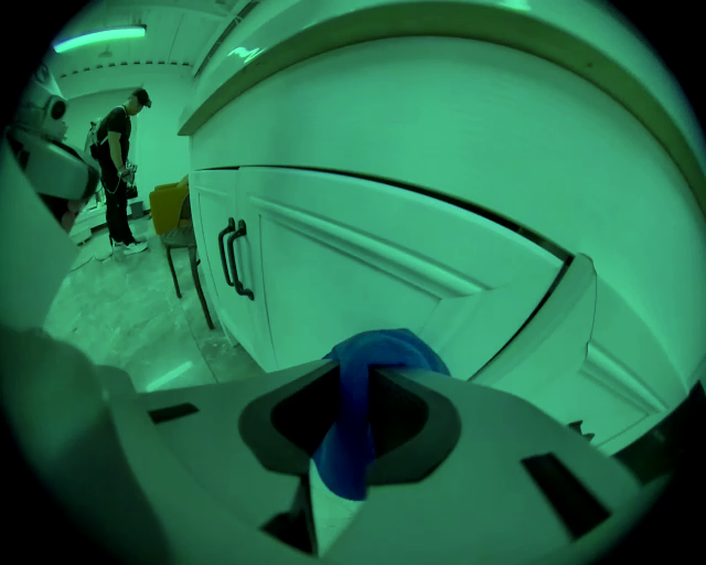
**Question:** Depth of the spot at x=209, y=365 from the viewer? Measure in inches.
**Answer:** It's about 19.3 inches away.

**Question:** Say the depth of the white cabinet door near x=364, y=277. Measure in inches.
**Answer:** It's about 4.6 inches away.

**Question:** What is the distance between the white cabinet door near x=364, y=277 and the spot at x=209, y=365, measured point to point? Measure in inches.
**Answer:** Just about 30.9 inches.

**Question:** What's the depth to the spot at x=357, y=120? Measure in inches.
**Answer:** It's about 3.0 inches away.

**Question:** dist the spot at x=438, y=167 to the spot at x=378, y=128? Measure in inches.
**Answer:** It's about 1.5 inches.

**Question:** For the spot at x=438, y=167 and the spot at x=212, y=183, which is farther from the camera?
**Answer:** The spot at x=212, y=183, by depth.

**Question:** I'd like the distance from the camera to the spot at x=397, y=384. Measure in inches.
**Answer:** 2.7 inches or so.

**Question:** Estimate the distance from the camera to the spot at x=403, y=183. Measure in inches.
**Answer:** Roughly 3.2 inches from the viewpoint.

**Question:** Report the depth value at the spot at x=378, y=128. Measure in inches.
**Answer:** The depth is 2.9 inches.

